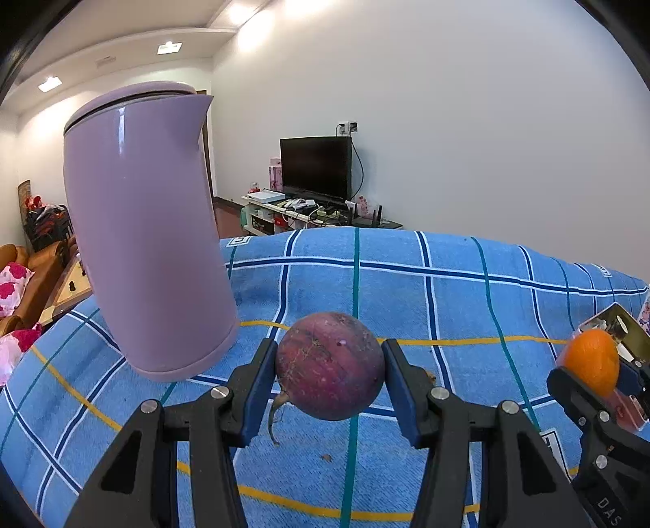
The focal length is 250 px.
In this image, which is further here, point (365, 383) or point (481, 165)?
point (481, 165)

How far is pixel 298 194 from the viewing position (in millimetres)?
1987

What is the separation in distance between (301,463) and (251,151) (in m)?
3.102

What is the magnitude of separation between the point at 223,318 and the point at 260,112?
9.248 feet

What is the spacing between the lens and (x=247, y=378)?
8.4 cm

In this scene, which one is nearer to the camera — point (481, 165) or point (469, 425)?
point (469, 425)

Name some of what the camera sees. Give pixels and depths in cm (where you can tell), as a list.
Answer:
- round purple-red fruit [330,366]: 9.0 cm
- orange [591,360]

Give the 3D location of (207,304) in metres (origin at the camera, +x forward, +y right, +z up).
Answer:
(0.184, -0.096, -0.020)

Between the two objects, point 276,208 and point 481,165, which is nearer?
point 481,165

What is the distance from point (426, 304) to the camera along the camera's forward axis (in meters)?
0.239

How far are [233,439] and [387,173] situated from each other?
64.07 inches

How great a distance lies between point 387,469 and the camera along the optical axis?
0.390 ft

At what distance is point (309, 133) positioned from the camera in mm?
1824

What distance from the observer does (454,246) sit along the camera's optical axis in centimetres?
26.9

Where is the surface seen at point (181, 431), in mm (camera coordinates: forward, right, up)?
(61, -48, -51)

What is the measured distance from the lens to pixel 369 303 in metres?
0.242

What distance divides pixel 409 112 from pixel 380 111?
0.209 meters

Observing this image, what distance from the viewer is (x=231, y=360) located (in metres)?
0.199
